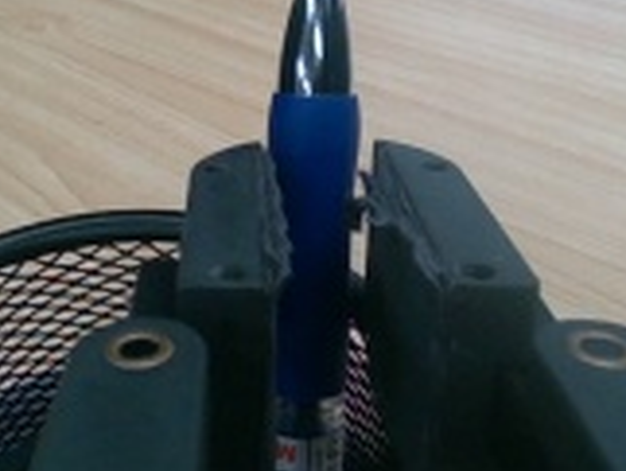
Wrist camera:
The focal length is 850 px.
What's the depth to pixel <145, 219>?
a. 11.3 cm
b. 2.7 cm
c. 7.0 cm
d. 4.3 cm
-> a.
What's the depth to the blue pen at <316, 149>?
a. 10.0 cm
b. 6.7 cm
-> a.
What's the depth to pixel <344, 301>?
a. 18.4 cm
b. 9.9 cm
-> b.
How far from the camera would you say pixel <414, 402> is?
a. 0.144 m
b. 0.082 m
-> b.
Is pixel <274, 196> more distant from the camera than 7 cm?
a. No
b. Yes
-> b.
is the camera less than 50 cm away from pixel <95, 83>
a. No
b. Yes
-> b.
